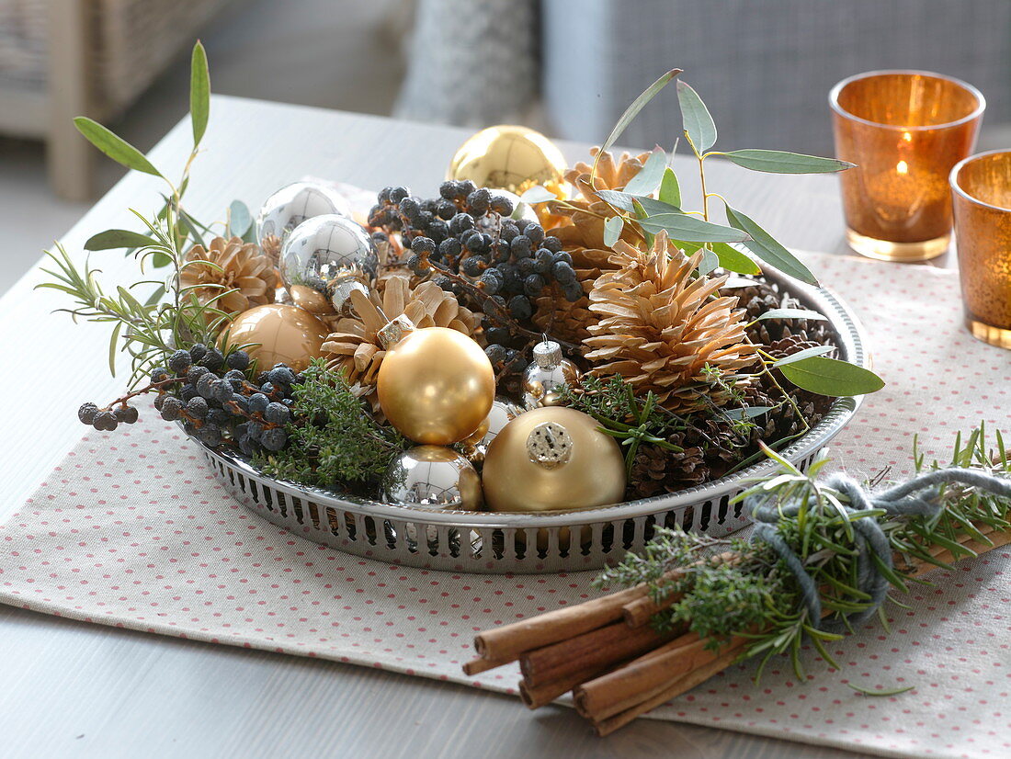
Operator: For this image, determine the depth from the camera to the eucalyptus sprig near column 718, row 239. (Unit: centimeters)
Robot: 79.9 cm
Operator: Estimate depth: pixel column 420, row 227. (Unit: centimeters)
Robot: 86.8 cm
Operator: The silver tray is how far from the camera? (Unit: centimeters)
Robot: 78.0 cm
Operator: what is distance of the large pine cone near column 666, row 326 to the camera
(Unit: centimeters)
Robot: 79.7 cm
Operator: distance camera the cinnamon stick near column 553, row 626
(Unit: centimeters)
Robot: 71.6 cm
